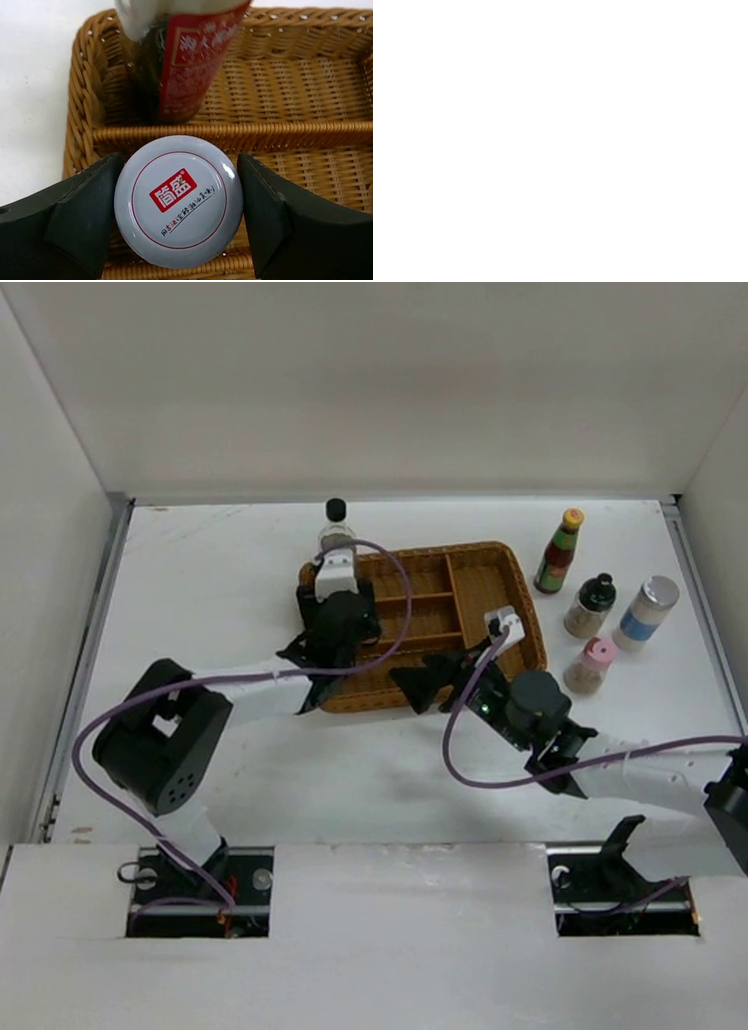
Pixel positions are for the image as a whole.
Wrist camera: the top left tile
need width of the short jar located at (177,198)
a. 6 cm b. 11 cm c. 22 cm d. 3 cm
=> a.
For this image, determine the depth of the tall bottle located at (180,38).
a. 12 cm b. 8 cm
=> a.
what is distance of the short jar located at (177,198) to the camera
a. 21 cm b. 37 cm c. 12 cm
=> c.
